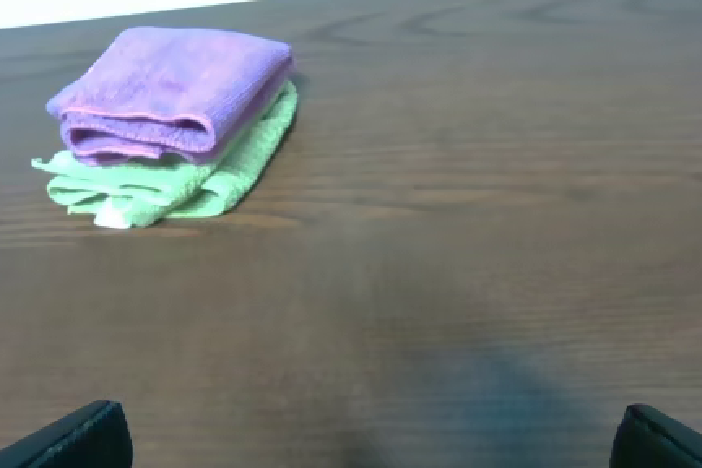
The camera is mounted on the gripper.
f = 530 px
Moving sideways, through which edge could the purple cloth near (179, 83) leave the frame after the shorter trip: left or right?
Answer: Left
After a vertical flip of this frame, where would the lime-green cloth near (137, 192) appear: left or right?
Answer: Left
